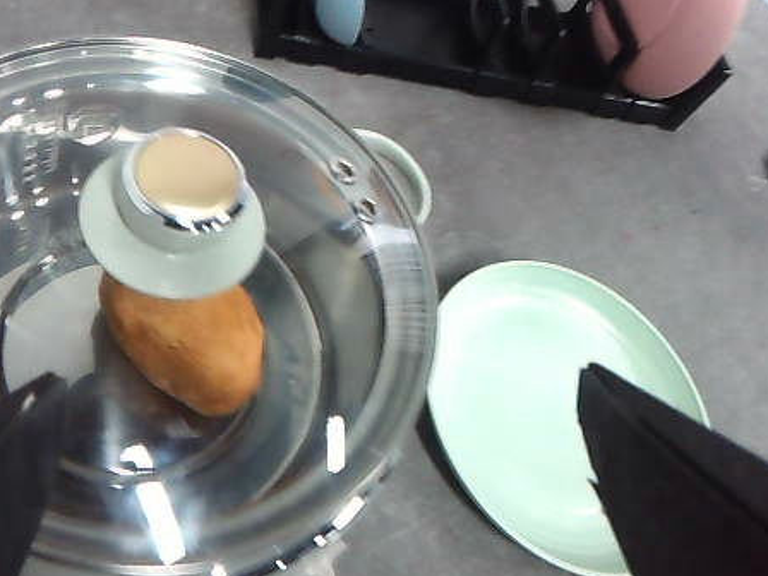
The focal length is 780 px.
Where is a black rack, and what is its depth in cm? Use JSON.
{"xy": [467, 38], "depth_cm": 69.9}
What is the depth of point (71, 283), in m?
0.422
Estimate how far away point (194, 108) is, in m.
0.402
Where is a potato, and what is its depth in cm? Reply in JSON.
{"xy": [196, 348], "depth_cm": 35.2}
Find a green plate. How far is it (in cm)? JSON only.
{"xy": [523, 326], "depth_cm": 54.7}
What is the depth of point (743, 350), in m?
0.607
